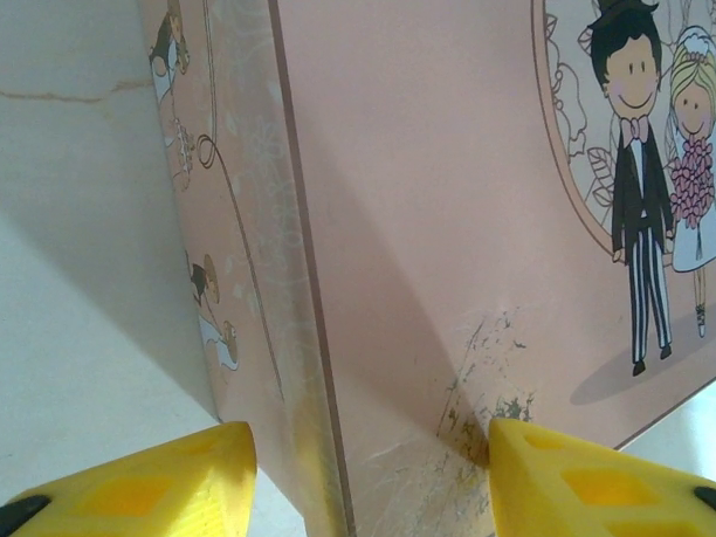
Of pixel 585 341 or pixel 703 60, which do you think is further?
pixel 703 60

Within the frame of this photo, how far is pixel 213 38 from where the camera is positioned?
0.08 meters

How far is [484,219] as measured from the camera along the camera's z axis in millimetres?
88

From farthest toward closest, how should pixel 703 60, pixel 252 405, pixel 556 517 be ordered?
pixel 703 60 > pixel 252 405 > pixel 556 517

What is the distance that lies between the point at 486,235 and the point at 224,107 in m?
0.05

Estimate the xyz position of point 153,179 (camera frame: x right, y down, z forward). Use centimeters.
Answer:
(-5.9, -2.6, 13.3)

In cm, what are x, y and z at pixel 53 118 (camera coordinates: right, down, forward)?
(-7.9, -3.9, 11.9)

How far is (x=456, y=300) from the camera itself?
0.09m

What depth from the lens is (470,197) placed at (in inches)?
3.36

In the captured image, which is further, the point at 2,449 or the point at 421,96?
the point at 2,449

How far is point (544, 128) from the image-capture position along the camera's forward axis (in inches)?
3.78

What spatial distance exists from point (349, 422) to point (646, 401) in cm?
9.7

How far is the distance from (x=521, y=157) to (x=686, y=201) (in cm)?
7.4

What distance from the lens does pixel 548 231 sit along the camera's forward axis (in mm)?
98

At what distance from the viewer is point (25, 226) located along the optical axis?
0.12 meters

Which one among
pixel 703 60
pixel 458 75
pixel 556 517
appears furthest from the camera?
pixel 703 60

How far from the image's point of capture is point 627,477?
67 mm

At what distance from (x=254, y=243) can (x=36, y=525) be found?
0.163ft

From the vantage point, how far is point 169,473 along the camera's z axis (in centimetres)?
7.0

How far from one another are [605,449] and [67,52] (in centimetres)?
15.2

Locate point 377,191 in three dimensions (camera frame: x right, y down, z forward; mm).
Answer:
(3, -12, 74)

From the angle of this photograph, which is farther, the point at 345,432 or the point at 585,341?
the point at 585,341

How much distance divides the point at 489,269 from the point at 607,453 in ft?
0.12
